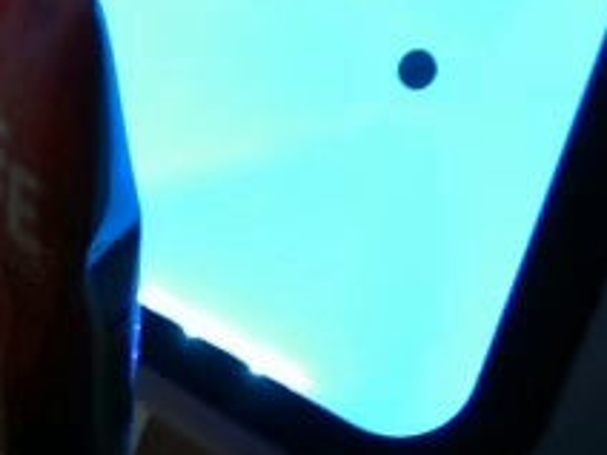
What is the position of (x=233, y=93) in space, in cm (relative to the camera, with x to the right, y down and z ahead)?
(-0.8, -1.5, 10.6)

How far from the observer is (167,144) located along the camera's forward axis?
0.359 ft

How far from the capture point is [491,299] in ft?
0.299

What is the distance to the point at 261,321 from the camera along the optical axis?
0.345 feet

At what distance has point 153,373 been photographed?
109 mm

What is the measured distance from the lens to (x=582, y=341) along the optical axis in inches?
3.43

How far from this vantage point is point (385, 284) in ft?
0.324

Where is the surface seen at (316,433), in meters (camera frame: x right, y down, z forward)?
(0.001, 0.021, 0.100)

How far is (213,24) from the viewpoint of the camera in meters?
0.106

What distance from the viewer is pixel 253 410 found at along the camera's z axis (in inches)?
4.09

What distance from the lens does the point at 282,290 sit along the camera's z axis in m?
0.104
